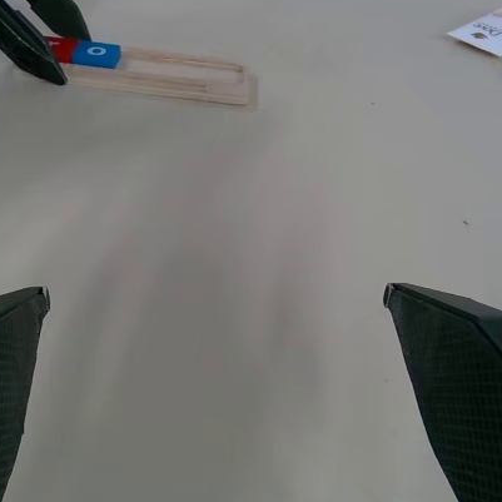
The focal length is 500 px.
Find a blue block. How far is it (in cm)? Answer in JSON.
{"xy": [90, 53], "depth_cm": 35.5}
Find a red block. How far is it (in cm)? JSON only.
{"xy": [61, 46], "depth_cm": 35.8}
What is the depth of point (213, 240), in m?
0.25
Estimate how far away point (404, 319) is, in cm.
9.7
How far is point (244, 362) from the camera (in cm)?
19.6
